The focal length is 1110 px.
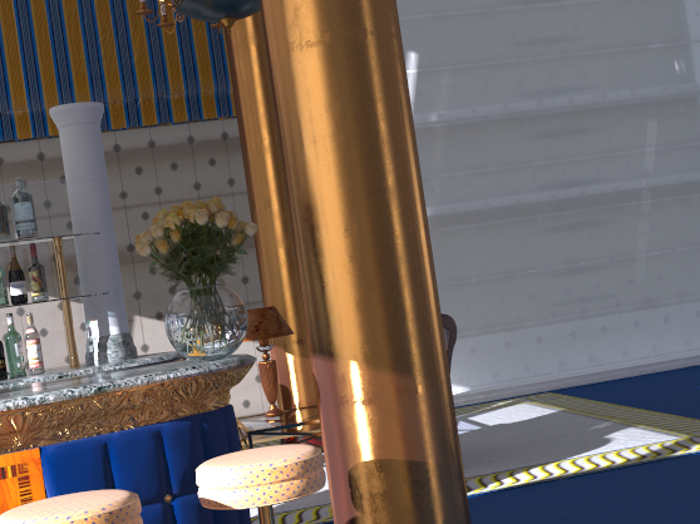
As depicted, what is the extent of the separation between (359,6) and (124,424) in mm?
1635

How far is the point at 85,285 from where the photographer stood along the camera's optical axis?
4.82m

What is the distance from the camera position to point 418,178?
402 cm

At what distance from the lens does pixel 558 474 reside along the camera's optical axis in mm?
6300

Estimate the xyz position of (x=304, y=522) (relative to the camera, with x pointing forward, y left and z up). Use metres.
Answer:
(6.01, 0.25, -1.41)

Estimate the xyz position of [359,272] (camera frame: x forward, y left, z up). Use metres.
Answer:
(3.86, -0.03, -0.04)

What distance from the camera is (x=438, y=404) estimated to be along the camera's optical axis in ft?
12.9

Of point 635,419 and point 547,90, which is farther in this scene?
point 547,90

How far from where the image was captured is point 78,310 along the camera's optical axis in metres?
4.80

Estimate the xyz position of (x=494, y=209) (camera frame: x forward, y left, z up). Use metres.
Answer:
(10.46, -1.36, 0.49)

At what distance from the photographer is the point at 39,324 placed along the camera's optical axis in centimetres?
474

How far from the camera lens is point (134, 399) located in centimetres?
352

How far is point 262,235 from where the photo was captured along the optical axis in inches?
333

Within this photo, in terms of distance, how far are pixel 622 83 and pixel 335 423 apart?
7.71m

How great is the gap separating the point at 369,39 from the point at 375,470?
1.51 meters

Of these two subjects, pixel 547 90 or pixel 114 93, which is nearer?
pixel 114 93

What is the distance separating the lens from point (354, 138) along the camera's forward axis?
3865 mm

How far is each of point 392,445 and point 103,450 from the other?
99cm

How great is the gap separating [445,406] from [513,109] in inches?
274

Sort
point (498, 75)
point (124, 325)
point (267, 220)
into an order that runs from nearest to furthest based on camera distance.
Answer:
1. point (124, 325)
2. point (267, 220)
3. point (498, 75)

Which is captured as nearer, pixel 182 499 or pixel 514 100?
pixel 182 499

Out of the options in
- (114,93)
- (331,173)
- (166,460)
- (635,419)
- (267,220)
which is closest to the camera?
(166,460)

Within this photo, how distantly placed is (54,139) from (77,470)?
685 centimetres
